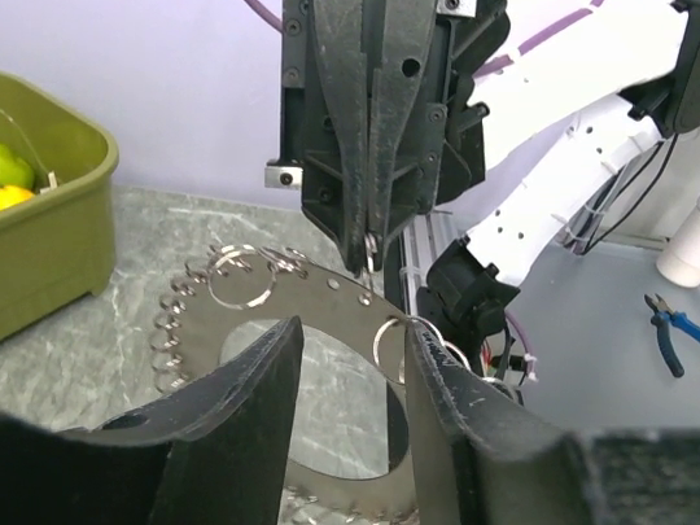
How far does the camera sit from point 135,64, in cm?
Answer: Close to 68.5 centimetres.
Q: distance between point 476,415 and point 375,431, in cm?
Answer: It's about 46.1 centimetres.
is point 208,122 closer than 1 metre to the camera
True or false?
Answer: true
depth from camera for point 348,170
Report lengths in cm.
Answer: 17.1 centimetres.
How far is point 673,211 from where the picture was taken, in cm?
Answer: Depth: 88.1 centimetres.
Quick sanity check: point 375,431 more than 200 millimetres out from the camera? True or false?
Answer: true
